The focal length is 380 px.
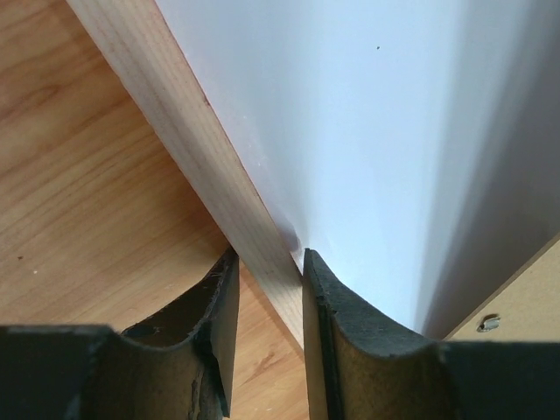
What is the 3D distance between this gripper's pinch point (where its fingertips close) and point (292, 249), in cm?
1.3

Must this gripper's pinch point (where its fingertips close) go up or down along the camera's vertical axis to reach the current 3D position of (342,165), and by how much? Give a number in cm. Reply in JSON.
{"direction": "up", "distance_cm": 3.6}

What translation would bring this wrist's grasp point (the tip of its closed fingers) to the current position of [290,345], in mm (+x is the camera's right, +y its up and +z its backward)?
(9, -53, -51)

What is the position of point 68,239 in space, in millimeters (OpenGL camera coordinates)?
(-67, -9, -118)

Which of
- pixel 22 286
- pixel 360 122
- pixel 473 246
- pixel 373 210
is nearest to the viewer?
pixel 22 286

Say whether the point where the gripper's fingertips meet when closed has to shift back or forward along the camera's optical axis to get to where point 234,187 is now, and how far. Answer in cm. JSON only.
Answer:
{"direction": "back", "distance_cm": 2.9}

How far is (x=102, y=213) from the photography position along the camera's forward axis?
118 mm

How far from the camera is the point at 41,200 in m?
0.108

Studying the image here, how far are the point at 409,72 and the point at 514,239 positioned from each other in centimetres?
14.5

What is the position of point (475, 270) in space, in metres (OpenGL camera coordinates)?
(0.117, -0.037, -0.227)

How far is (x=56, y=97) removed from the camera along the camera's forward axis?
0.097 meters

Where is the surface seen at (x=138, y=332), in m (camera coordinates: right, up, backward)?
(-0.027, -0.023, -0.070)

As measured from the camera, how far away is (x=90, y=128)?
0.105 m

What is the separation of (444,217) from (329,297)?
119mm

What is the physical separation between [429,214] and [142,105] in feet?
0.469

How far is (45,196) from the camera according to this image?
0.108 meters

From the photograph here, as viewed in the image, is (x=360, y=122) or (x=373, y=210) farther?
(x=373, y=210)

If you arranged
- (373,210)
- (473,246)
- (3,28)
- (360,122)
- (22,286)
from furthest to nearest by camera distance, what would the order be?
(473,246) → (373,210) → (360,122) → (22,286) → (3,28)

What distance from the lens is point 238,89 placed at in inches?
4.53

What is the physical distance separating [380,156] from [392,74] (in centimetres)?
3.2

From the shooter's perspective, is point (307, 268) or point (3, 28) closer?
point (3, 28)

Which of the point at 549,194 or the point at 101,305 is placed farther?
the point at 549,194

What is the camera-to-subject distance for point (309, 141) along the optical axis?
13.6 centimetres

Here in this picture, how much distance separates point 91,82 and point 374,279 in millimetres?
154

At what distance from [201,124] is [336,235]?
0.276ft

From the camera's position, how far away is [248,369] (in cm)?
19.4

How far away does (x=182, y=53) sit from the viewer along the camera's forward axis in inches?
3.92
